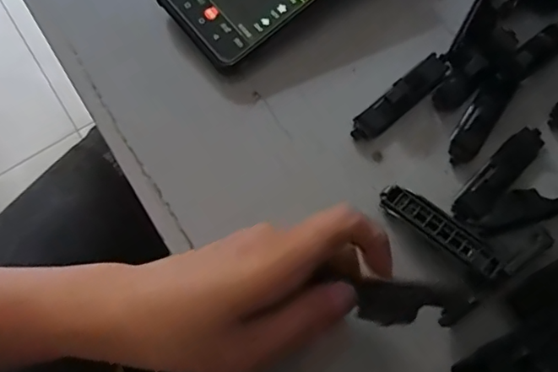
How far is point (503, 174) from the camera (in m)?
0.316
